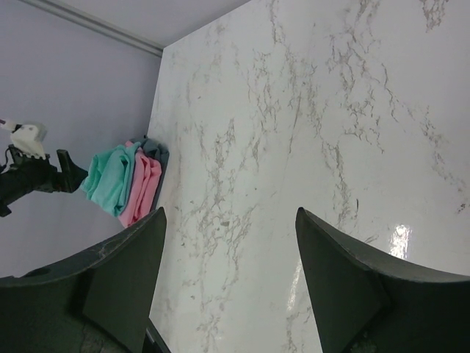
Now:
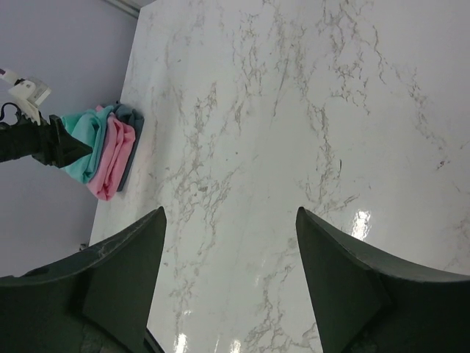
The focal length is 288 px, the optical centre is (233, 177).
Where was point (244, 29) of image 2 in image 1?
[258, 67]
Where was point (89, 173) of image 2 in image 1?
[120, 207]
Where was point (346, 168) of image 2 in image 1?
[364, 208]
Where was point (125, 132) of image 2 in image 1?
[151, 166]
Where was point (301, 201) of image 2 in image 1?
hidden
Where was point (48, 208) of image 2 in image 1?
[84, 239]
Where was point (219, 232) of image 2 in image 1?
[241, 267]
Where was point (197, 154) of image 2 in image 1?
[219, 188]
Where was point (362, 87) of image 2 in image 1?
[374, 125]
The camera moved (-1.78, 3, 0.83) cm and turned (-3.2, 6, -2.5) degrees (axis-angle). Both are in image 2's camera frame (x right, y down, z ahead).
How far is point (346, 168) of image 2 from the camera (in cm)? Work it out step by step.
Same point in image 1: (364, 208)
Lens distortion: small
With the camera's turn undone = (364, 208) rotated by (3.2, -6, 2.5) degrees = (328, 196)
Parallax in y = 196 − 168 = 28 px
Pixels from centre = 196 − 177 = 19 px
Depth = (focal length × move down − pixels from centre × move ahead) ÷ parallax = (288 × 3 − 19 × 0.83) ÷ 28 = (864 − 15.77) ÷ 28 = 848.23 ÷ 28 = 30.3 cm
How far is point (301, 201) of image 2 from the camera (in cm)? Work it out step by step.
Same point in image 1: hidden, so can't triangulate
Depth ≈ 34.3 cm
